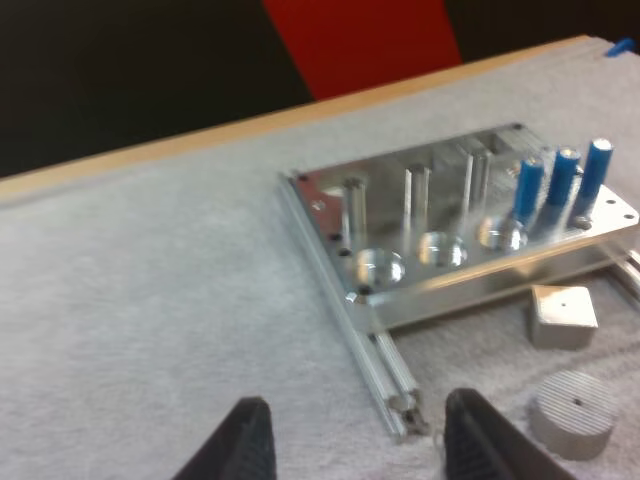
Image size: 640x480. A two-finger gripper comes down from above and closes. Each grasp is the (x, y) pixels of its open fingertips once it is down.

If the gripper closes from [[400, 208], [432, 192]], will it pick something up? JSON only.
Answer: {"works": true}

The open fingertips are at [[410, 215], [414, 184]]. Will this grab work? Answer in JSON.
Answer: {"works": true}

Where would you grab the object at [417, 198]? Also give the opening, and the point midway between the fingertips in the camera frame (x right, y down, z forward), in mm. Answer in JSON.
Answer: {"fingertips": [[391, 199], [441, 200]], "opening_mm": 40, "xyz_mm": [70, -42, 502]}

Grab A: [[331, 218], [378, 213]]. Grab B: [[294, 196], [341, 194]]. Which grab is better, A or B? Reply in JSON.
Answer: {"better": "A", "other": "misses"}

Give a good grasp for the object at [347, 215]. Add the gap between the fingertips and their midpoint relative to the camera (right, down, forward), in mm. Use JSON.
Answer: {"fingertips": [[337, 210], [369, 219]], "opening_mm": 29, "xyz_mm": [17, -29, 490]}

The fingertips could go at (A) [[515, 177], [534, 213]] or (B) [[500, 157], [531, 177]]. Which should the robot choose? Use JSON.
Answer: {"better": "A", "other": "misses"}

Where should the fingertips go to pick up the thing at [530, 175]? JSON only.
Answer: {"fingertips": [[510, 183], [545, 206]]}

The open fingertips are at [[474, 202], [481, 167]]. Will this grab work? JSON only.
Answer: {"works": true}

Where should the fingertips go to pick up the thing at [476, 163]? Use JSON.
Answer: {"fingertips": [[458, 200], [492, 168]]}

